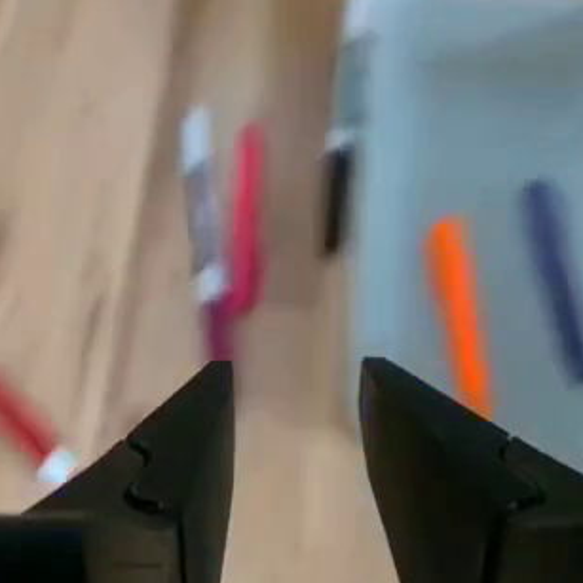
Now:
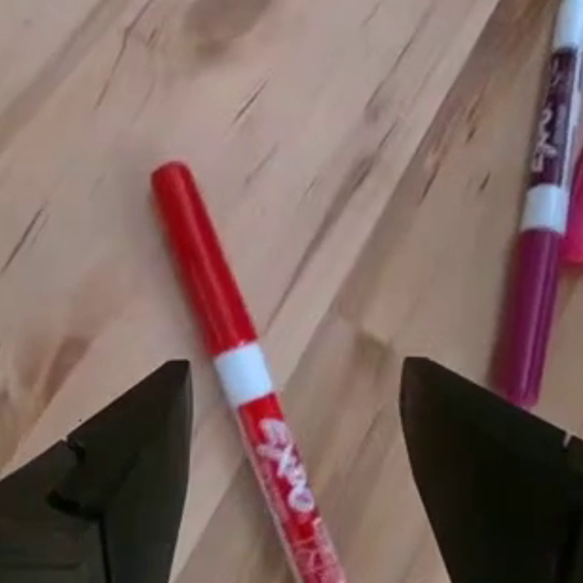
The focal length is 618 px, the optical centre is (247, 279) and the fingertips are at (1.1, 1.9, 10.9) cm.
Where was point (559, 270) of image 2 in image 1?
[228, 318]
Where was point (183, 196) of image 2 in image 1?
out of view
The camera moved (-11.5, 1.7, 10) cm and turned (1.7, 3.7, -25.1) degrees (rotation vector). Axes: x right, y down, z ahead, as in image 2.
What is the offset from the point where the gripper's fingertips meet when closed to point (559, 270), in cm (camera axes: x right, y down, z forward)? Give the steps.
Same point in image 1: (228, 318)
Lens distortion: small
Without the rotation = (228, 318) rotated by (-1.7, -3.7, 25.1) degrees = (170, 316)
Shift in x = 170 - 559 = -389 px
Pixels from centre = 170 - 247 = -77 px
Depth = (focal length * move right - pixels from centre * move ahead) / shift = (618 * (-11.5) - (-77) * 10) / (-389) = (-7107 - (-770)) / (-389) = -6337 / (-389) = 16.3 cm
Right of the camera = (x - centre x) * depth / focal length = (559 - 247) * 16.3 / 618 = 8.2 cm
Down from the camera = (y - centre y) * depth / focal length = (270 - 279) * 16.3 / 618 = -0.2 cm
From the fingertips = (right, down, depth) - fingertips = (8.2, -0.2, 16.3) - (1.1, 1.9, 10.9) = (7.1, -2.1, 5.4) cm
Would the fingertips close on that exact spot? no
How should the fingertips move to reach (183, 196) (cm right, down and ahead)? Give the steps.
Same point in image 1: out of view, so can't triangulate
Estimated depth ~ 14.5 cm
Right of the camera = (x - centre x) * depth / focal length = (183 - 247) * 14.5 / 618 = -1.5 cm
Down from the camera = (y - centre y) * depth / focal length = (196 - 279) * 14.5 / 618 = -1.9 cm
From the fingertips = (right, down, depth) - fingertips = (-1.5, -1.9, 14.5) - (1.1, 1.9, 10.9) = (-2.6, -3.8, 3.6) cm
Would the fingertips close on that exact spot? no
